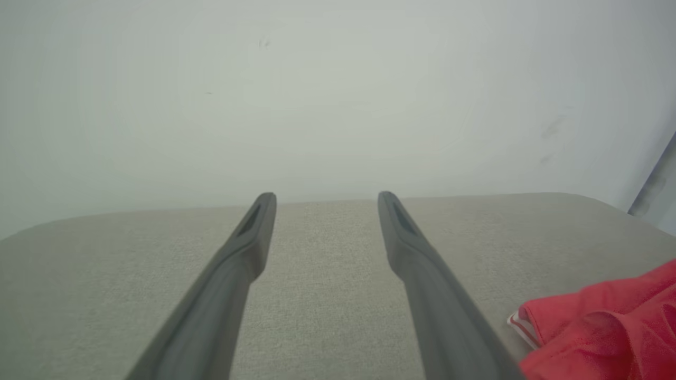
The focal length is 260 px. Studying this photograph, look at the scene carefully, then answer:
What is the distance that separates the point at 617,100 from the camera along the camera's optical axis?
659 millimetres

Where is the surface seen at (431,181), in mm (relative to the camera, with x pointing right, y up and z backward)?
(246, 0, -670)

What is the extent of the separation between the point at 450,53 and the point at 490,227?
370 mm

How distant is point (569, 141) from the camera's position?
693 millimetres

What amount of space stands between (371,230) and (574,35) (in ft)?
2.20

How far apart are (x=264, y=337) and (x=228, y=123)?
42.2 cm

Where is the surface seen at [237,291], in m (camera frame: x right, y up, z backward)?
(-0.026, -0.029, -0.068)

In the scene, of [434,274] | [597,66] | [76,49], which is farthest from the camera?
[597,66]

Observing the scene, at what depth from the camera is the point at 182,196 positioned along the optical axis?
0.57 meters

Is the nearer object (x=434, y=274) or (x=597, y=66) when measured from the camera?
(x=434, y=274)

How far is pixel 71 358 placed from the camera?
190 millimetres

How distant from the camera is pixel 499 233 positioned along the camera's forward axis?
1.237 ft

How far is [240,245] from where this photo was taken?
0.07 m

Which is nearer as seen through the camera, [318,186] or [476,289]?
[476,289]

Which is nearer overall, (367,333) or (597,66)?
(367,333)

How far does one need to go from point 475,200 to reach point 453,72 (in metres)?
0.28

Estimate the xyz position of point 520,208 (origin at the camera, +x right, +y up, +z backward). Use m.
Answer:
(0.329, -0.049, -0.453)

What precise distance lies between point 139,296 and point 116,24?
45.4 centimetres

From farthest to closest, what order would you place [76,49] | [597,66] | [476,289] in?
[597,66]
[76,49]
[476,289]

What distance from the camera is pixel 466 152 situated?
65.1 centimetres

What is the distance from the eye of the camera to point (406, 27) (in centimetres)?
50.1

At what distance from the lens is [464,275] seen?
293 mm

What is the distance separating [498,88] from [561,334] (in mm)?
553
